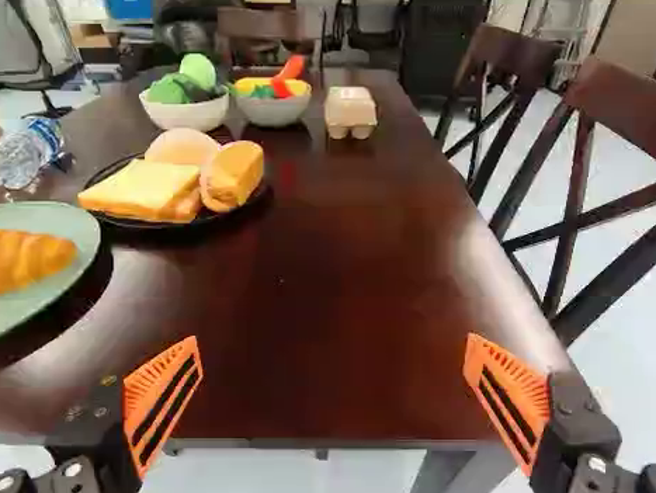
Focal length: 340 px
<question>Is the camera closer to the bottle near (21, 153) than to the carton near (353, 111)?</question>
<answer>Yes</answer>
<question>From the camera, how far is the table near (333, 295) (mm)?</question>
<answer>It's roughly 332 mm from the lens.</answer>
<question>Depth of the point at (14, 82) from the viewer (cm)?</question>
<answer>That's 245 cm.</answer>
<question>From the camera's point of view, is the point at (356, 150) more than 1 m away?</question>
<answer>No</answer>
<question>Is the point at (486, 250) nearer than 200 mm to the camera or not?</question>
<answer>No</answer>
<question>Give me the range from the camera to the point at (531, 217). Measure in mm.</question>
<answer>Its depth is about 1781 mm.</answer>
